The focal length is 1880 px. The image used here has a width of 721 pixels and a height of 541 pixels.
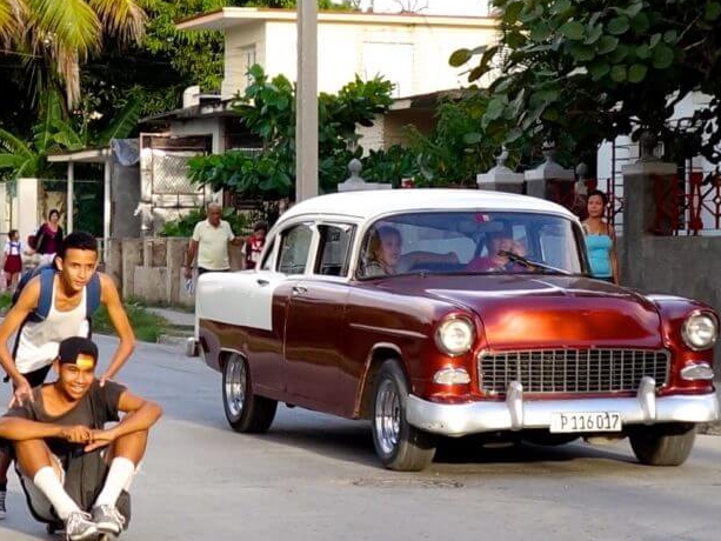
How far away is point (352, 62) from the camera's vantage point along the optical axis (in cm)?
4264

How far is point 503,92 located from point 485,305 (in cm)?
912

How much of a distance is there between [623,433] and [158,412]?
401 cm

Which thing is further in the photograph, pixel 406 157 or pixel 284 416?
pixel 406 157

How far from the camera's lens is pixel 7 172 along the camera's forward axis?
160 feet

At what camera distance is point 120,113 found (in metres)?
48.9

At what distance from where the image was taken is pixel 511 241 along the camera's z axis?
43.4 ft

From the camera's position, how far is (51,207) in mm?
45563

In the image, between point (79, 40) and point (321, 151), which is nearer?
point (321, 151)

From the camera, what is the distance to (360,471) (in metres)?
12.4

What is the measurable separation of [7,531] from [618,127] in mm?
12464

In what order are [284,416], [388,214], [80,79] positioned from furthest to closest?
[80,79]
[284,416]
[388,214]

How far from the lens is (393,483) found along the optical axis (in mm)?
11727

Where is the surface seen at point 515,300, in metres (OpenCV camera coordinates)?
(0.98, 0.19, 11.92)

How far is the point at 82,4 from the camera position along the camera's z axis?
1575 inches

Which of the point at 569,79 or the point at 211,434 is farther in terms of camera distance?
the point at 569,79

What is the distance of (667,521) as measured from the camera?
1022 cm

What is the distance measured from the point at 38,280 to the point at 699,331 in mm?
4523

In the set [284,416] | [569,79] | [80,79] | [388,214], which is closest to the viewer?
[388,214]

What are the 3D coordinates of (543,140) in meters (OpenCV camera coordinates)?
(2.07, -1.47, 21.25)

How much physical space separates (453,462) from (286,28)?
2956 cm

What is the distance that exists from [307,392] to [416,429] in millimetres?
1539

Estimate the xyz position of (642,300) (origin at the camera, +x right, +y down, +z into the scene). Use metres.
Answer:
(1.85, 0.20, 12.30)
